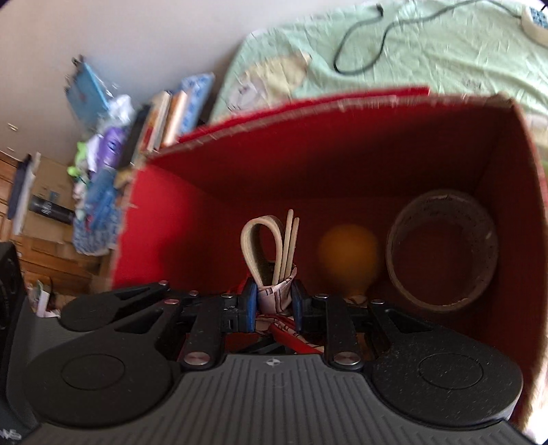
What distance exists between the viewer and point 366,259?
0.17 m

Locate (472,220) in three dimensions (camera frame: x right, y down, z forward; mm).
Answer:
(146, -1, 147)

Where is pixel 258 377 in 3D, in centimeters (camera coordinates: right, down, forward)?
(-0.3, 3.5, 5.0)

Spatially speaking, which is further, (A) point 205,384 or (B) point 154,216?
(B) point 154,216

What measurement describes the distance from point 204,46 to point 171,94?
0.468ft

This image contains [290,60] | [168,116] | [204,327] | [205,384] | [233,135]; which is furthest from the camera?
[168,116]

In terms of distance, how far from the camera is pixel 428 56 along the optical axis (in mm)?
238

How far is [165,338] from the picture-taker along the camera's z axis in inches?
2.62

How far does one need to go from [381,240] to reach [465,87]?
21.8 centimetres

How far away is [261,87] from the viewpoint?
0.36 meters

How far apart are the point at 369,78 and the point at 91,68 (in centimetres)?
76.2

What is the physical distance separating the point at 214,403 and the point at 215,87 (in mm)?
657

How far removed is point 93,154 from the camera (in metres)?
0.58

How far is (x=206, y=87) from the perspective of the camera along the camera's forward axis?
0.49 metres

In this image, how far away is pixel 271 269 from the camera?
0.463ft

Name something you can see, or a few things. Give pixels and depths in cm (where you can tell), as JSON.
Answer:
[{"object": "pale green bedsheet", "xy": [427, 58], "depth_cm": 23.9}, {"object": "black cable", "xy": [381, 47]}, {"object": "blurred orange ball", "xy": [348, 259], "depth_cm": 17.3}, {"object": "brown tape roll", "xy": [441, 249], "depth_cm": 18.4}]

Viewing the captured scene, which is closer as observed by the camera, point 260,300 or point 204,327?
point 204,327

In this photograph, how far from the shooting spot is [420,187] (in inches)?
7.30
